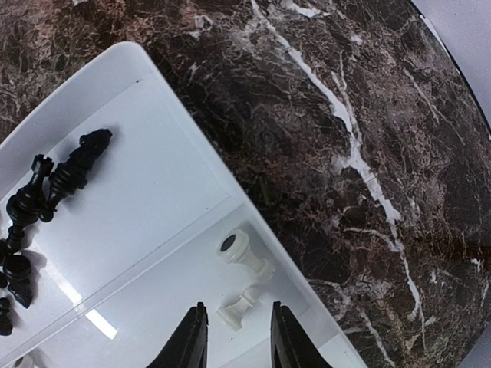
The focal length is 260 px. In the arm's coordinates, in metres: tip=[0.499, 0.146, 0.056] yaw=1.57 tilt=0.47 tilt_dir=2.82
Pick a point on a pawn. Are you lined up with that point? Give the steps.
Pawn: at (69, 178)
Where the gripper would land: (228, 285)
Gap right in the image ≈ -0.076 m
Gap up in the image ≈ 0.055 m
Image right, in the arm's axes = (cos(yaw), sin(yaw)) = (cos(1.57), sin(1.57)) = (0.001, 1.000)
Image up, in the arm's axes = (-sin(yaw), cos(yaw)) = (-1.000, 0.001)
Move = gap right * image right + gap up * image up = -0.076 * (0.001, 1.000) + 0.055 * (-1.000, 0.001) = (-0.055, -0.076) m
Goal = tip + move = (0.499, 0.146) + (-0.055, -0.076) = (0.444, 0.070) m
Length of the move = sqrt((-0.055)^2 + (-0.076)^2) = 0.094 m
Lined up (within 0.02 m)? 0.094 >= 0.02, so no
